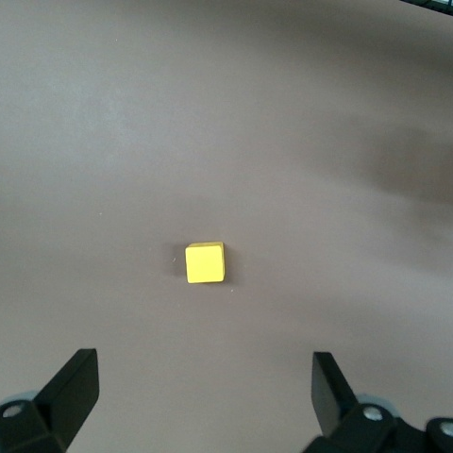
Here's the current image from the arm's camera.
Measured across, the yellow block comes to 5.3 centimeters.
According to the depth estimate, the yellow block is 50.6 centimeters from the camera.
